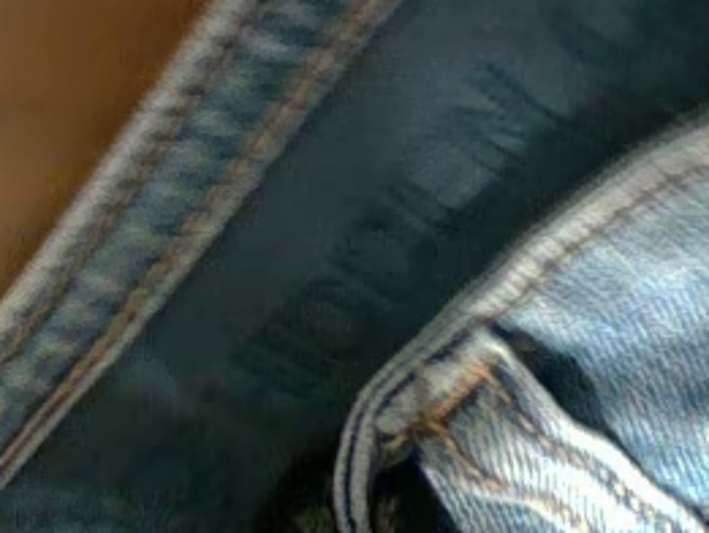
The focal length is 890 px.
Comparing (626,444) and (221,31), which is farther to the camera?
(626,444)

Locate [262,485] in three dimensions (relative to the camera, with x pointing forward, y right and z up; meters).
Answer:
(0.092, -0.009, -0.022)

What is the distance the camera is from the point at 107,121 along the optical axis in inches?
2.95

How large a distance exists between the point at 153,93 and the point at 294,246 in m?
0.019

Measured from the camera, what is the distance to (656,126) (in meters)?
0.084

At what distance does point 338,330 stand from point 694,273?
3.6 cm

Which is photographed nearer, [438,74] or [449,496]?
[438,74]

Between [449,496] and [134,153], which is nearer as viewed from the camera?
[134,153]

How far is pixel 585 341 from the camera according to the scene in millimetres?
91

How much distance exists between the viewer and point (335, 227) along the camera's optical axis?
0.082 meters

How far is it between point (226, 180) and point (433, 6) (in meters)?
0.024

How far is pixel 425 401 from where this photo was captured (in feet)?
0.300

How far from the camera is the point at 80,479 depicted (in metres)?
0.090

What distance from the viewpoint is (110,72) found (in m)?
0.073

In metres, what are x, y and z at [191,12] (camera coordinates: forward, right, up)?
(0.071, -0.013, 0.021)

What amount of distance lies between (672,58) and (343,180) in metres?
0.033

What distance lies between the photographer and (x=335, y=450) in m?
0.091

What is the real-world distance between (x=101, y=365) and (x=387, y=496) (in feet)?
0.097

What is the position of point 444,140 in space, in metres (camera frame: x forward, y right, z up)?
(0.079, 0.008, 0.011)

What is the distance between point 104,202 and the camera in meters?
0.078
